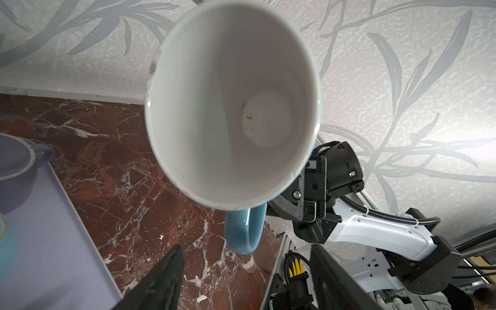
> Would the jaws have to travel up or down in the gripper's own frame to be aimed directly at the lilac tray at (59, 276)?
down
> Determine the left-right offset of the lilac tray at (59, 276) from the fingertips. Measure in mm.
left by 283 mm
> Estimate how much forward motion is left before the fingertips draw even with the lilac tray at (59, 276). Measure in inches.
about 3.9 in
